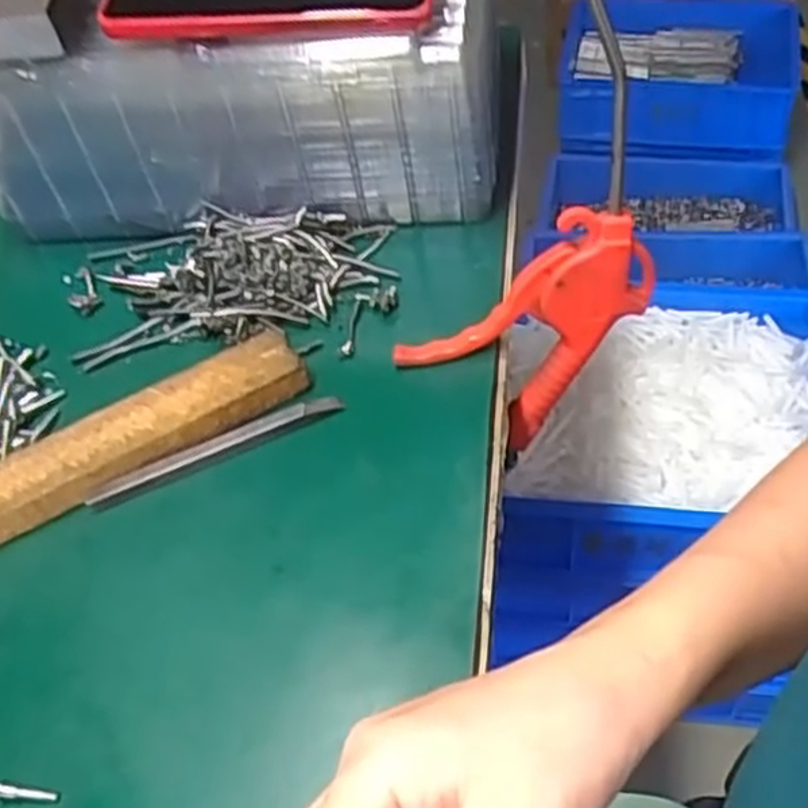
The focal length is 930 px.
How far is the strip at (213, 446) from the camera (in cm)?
43.5
